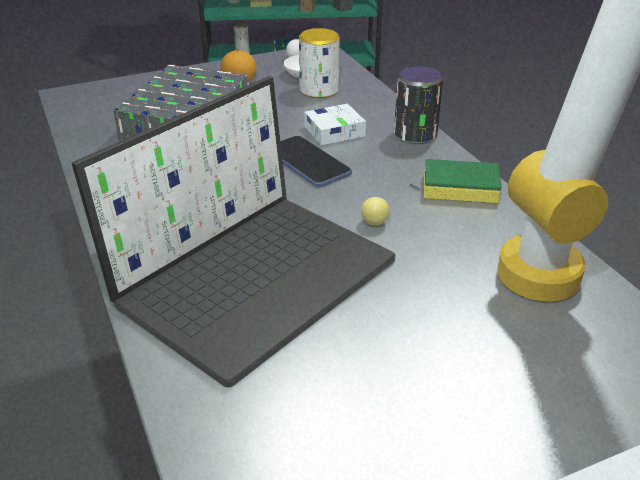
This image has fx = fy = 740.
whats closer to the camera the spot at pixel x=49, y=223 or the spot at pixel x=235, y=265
spot at pixel x=235, y=265
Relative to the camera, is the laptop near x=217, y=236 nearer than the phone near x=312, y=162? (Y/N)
Y.
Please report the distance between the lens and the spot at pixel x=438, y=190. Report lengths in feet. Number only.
3.6
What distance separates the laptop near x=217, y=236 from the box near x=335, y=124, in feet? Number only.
1.1
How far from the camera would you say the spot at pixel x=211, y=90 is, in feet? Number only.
4.1
